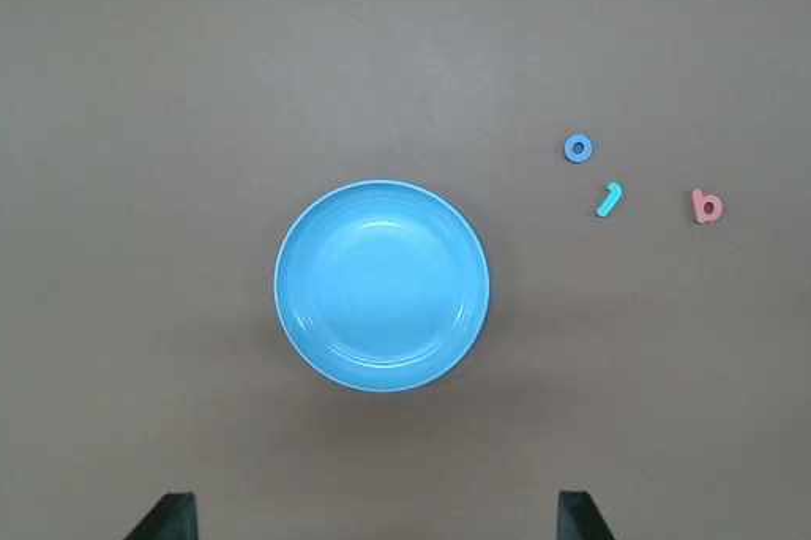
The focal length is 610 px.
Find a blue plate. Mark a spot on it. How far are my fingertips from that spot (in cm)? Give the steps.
Where the fingertips would meet: pixel (379, 505), depth ≈ 16.4 cm
Blue plate: pixel (379, 281), depth ≈ 58.2 cm
Forward = object depth − fingertip depth = 58.2 − 16.4 = 41.8 cm
Right of the fingertips ≈ -2.7 cm
Down from the fingertips ≈ -5.5 cm
Total distance = √(forward² + right² + down²) = √(41.8² + (-2.7)² + (-5.5)²) = 42.2 cm
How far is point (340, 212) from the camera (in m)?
0.570
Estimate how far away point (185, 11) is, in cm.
55.0
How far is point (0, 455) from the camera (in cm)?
61.3
